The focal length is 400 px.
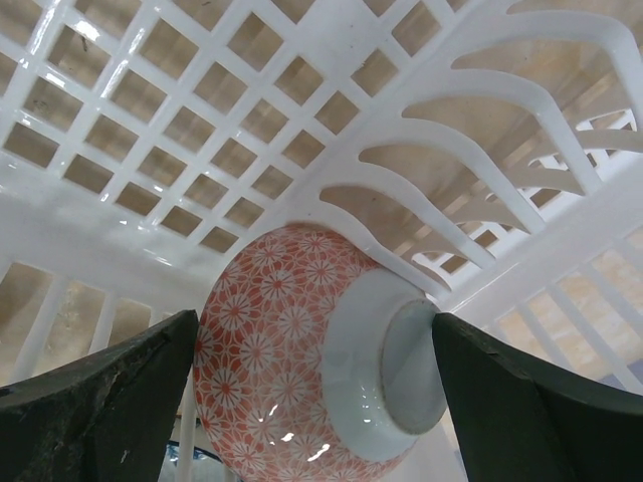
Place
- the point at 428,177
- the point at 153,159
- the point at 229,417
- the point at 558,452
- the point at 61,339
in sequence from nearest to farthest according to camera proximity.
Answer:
the point at 558,452 → the point at 229,417 → the point at 153,159 → the point at 428,177 → the point at 61,339

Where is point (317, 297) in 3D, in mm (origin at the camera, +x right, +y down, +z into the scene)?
(-1, 15, 112)

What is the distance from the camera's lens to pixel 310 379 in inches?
4.26

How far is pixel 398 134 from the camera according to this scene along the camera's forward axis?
0.156m

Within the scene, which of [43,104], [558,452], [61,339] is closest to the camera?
[558,452]

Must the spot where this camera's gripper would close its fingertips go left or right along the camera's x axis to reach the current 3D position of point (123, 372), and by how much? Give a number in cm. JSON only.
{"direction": "left", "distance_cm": 3.6}

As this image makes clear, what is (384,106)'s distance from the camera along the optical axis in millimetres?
153

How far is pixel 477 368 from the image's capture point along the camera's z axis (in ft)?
0.264

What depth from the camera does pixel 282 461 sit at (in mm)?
106

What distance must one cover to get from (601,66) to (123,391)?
20.7 cm

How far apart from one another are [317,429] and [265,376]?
20 mm

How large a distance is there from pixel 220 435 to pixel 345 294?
5.3 cm

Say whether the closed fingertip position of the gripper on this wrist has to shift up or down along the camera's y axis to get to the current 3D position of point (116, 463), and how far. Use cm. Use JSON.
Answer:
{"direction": "down", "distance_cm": 2.1}

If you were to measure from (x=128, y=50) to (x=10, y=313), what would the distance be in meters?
0.160

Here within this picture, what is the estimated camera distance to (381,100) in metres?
0.152

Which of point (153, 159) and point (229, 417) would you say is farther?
point (153, 159)

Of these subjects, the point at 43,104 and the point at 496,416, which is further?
the point at 43,104

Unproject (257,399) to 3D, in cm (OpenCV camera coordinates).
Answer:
(-1.7, 4.2, 10.8)

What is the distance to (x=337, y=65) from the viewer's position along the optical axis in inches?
5.55

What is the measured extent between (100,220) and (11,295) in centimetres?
8.3

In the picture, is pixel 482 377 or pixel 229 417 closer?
pixel 482 377

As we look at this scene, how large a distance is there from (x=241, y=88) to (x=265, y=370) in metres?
0.097

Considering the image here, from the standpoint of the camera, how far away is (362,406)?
0.106 m

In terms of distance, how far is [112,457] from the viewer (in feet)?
0.236

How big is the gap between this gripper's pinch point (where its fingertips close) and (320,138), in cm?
6.4

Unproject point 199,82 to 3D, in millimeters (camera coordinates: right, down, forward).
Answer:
(-42, -56, 136)

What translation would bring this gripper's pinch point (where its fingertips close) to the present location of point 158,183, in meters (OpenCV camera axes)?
(-0.063, -0.045, 0.011)
